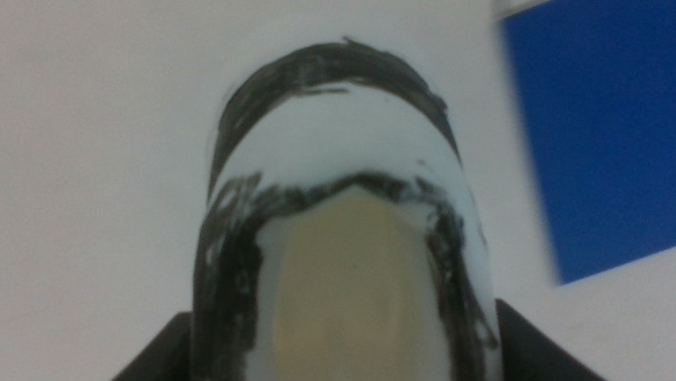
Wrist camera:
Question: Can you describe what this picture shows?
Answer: A blurry close view shows a rounded whitish shape with smeared black bands and a beige middle, in front of a pale surface with a flat blue patch at the right.

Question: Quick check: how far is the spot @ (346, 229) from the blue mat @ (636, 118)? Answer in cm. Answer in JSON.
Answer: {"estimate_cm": 15.4}

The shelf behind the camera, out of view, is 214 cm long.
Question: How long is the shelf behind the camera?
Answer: 214 cm

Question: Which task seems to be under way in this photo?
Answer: No particular task can be made out from this view.

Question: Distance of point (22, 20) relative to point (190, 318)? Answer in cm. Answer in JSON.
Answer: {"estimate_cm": 12.3}

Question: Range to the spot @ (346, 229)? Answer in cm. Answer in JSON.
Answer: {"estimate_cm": 8.3}

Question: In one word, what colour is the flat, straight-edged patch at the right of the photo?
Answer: Blue

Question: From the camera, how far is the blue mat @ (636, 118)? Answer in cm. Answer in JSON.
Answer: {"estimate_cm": 20.0}

